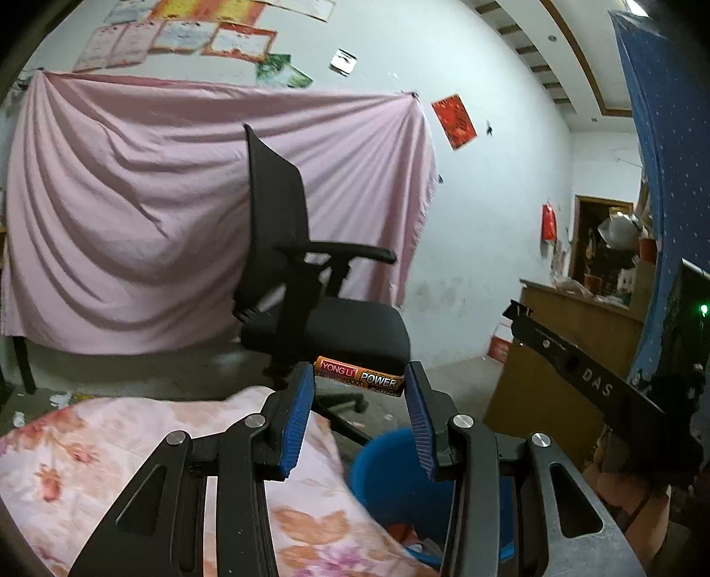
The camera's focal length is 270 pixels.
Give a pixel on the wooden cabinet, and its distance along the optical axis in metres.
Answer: [536, 392], 0.627 m
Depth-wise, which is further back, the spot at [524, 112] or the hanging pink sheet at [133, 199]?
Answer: the spot at [524, 112]
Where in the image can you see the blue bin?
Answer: [390, 460]
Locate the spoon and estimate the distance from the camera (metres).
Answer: I can't see the spoon here.
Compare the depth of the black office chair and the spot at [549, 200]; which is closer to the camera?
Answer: the black office chair
